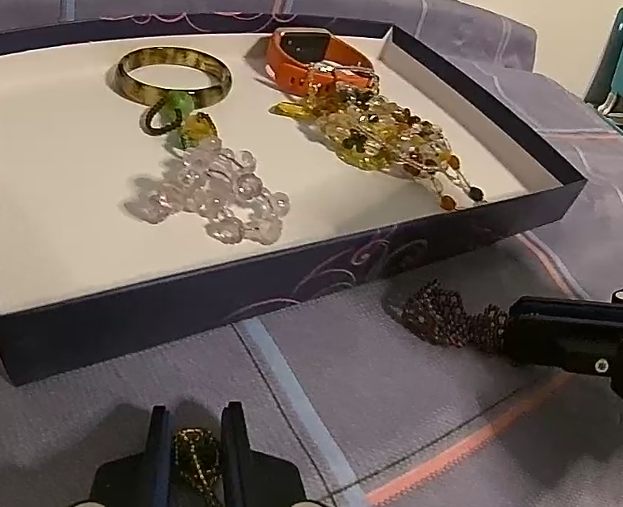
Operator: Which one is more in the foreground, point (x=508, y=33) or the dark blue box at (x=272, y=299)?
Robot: The dark blue box at (x=272, y=299)
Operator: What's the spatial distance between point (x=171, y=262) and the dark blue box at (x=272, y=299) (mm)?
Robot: Roughly 38 millimeters
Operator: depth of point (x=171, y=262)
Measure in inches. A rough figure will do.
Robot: Roughly 6 inches
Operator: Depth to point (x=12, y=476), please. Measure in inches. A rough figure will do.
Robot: Roughly 4 inches
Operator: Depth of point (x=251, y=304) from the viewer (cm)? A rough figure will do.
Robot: Roughly 15 centimeters
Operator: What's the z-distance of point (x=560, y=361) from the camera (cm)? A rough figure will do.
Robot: Roughly 16 centimeters
